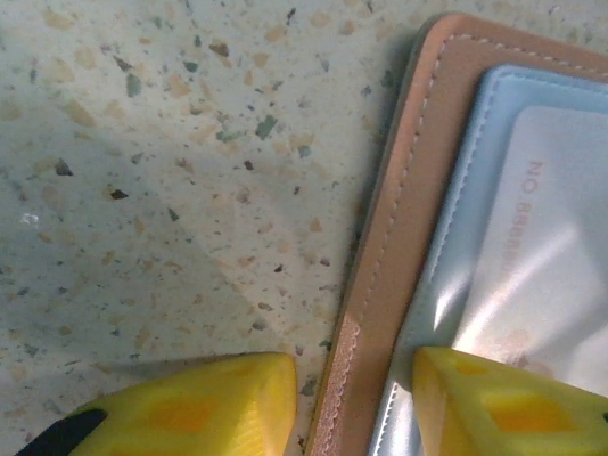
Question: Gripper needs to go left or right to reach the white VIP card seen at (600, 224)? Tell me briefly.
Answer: Should be right.

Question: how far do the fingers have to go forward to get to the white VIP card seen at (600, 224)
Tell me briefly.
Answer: I'd say 0.7 centimeters.

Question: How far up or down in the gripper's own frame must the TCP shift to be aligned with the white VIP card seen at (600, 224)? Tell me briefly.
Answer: The gripper should go 3.1 centimeters up.

